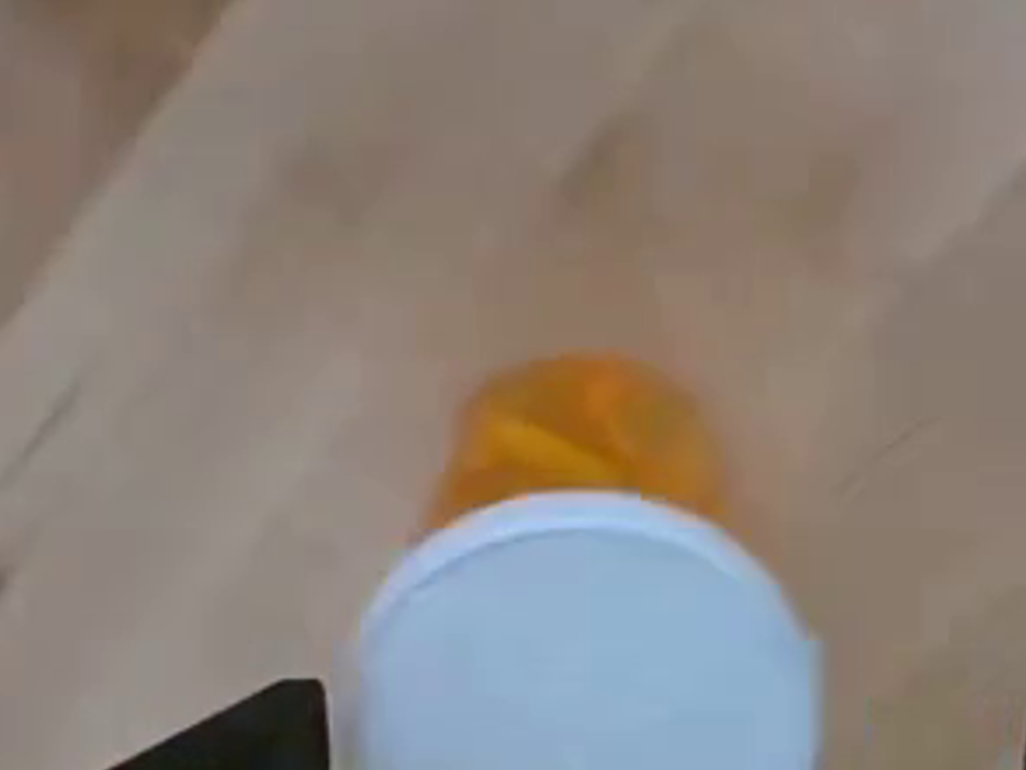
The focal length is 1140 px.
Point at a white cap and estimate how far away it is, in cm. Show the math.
Pixel: (579, 705)
Edge pixels: (348, 712), (817, 712)
Size in the image = 817 - 348 = 469 px
True size: about 4.2 cm
Depth = focal length * true size / size in the image = 1140 * 4.2 / 469 = 10.2 cm
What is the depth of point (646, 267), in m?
0.15
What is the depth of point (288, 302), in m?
0.15
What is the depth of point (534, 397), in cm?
15.6
